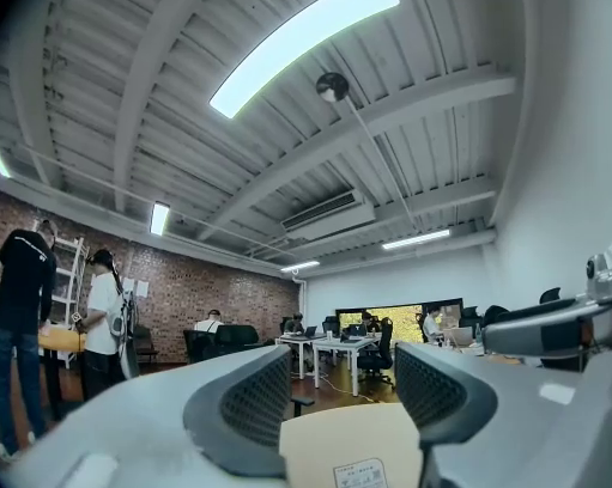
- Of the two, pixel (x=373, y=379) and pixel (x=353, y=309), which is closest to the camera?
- pixel (x=373, y=379)
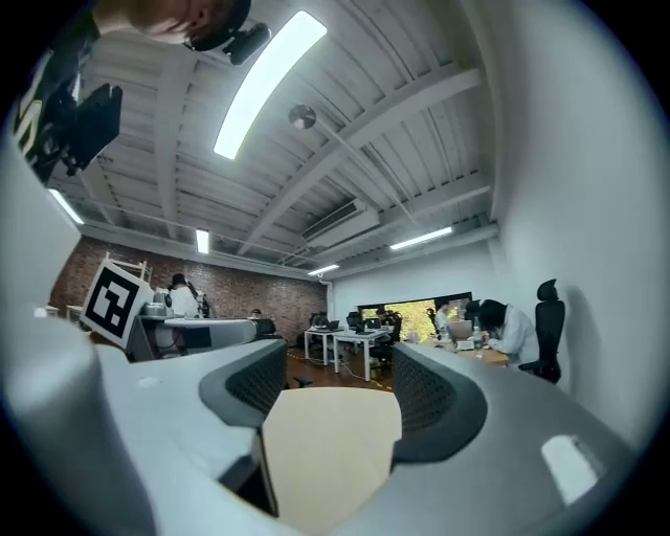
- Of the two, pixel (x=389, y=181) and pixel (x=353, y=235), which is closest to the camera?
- pixel (x=389, y=181)
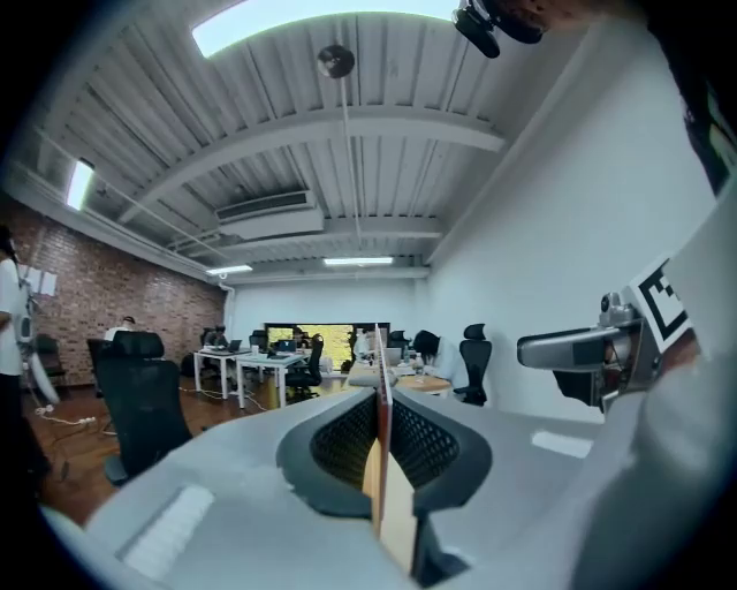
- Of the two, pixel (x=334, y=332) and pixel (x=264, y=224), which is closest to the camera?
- pixel (x=264, y=224)
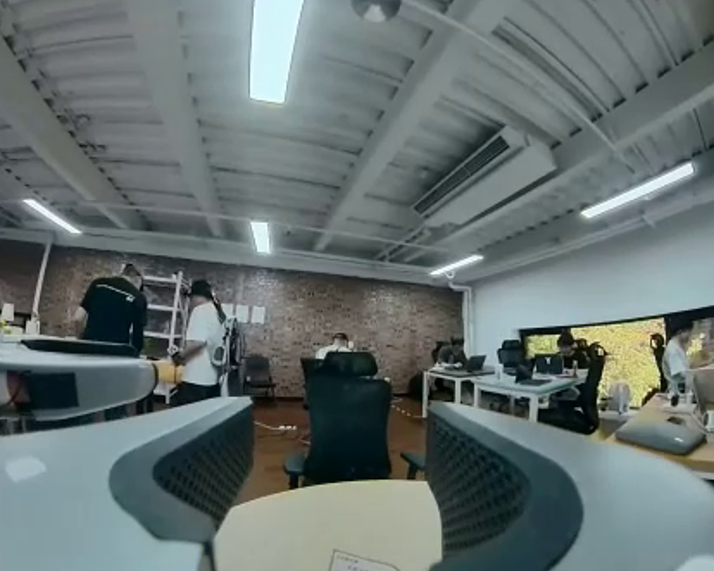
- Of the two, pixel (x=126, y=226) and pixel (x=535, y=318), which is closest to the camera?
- pixel (x=126, y=226)
